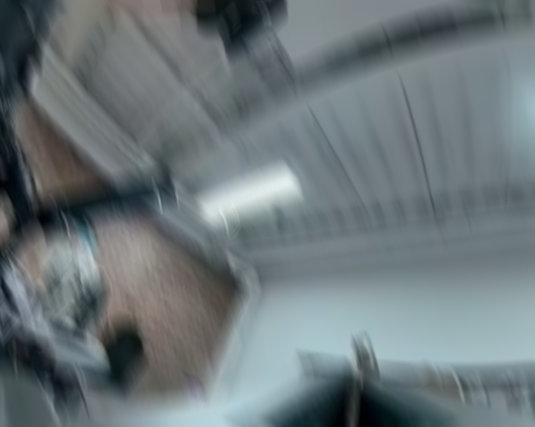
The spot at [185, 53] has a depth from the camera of 174 centimeters.
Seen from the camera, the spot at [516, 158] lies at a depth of 114 centimeters.
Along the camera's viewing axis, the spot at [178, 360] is 245 centimeters out.
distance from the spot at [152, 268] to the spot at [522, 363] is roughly 363 centimeters
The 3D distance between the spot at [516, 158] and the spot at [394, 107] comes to 111 centimeters.
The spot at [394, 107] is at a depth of 144 centimeters.
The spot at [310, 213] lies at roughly 268 centimeters from the camera.
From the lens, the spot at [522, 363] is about 78 centimeters away.
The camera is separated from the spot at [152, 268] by 262 centimeters.
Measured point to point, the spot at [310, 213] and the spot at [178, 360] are 229 centimeters apart.
